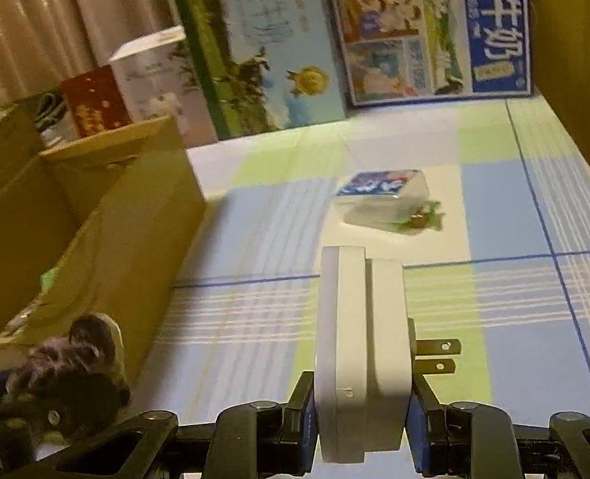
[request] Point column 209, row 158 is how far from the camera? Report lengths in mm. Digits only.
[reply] 714
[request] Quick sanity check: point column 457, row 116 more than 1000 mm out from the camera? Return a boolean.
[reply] False
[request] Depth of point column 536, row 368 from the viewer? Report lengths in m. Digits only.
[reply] 0.305
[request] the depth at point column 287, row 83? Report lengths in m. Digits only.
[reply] 0.679
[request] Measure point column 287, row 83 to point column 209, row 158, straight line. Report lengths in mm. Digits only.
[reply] 160
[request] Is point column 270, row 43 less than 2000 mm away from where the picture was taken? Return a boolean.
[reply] True
